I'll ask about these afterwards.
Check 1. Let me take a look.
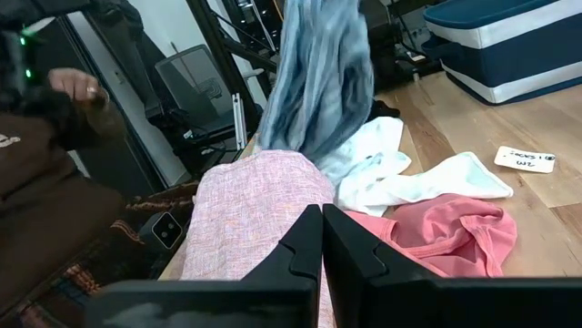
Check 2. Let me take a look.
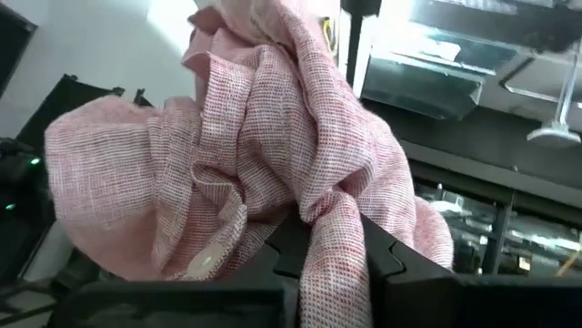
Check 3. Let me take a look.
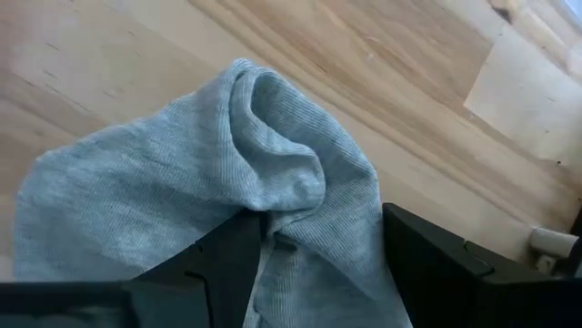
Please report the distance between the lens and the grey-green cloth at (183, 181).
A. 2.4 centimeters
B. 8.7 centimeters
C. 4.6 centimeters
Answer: B
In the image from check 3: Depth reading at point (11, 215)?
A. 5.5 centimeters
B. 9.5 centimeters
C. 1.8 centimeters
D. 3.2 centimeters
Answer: B
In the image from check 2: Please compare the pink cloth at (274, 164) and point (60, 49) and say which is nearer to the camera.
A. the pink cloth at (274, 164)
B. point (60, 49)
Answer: A
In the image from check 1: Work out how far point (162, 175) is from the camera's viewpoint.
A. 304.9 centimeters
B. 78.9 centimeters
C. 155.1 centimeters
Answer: A
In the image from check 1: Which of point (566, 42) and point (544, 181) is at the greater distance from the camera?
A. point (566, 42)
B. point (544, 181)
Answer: A
